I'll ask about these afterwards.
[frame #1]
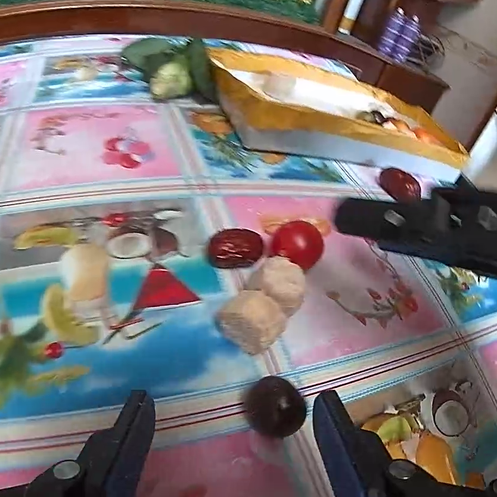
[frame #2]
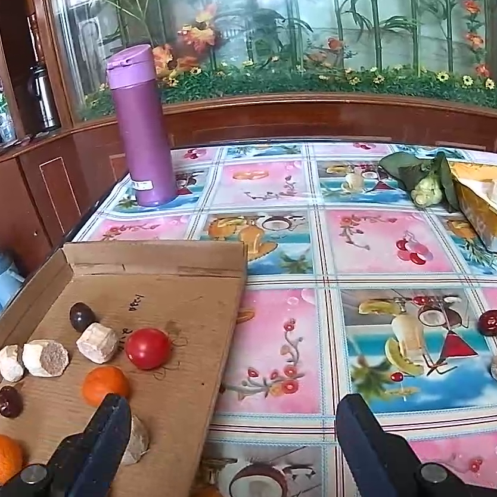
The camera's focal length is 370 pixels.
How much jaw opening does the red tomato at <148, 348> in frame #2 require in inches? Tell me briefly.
Around 1.4 in across.
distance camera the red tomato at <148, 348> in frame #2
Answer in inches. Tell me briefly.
It's roughly 10.0 in from the lens.
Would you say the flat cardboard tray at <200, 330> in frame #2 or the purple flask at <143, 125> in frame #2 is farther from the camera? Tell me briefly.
Probably the purple flask.
